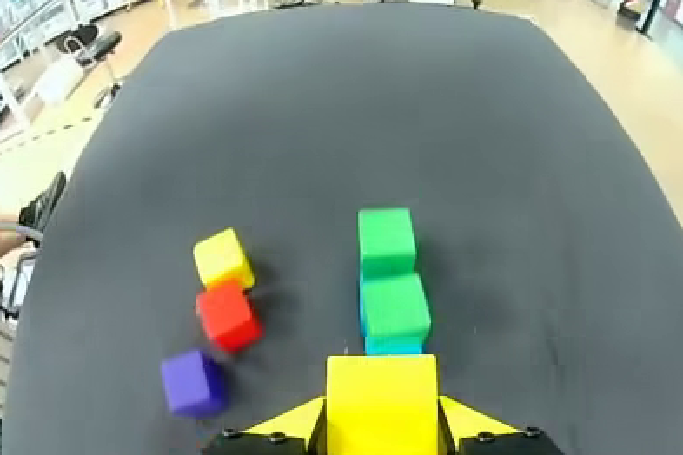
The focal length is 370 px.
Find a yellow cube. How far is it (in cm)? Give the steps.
Pixel: (381, 398)
Endpoints: (327, 408), (437, 408)
Apparent span = 437 - 327 = 110 px
True span ~ 3.0 cm
Distance = focal length * true span / apparent span = 370 * 3.0 / 110 = 10.1 cm
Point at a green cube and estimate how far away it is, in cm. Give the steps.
Pixel: (386, 237)
Endpoints: (360, 243), (414, 243)
Apparent span = 414 - 360 = 54 px
True span ~ 2.9 cm
Distance = focal length * true span / apparent span = 370 * 2.9 / 54 = 19.9 cm
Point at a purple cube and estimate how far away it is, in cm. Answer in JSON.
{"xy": [193, 377], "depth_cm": 18.1}
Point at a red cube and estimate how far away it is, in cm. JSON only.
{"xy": [232, 325], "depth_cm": 19.9}
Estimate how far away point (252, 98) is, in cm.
35.0
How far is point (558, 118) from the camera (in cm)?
37.0
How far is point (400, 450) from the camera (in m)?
0.09
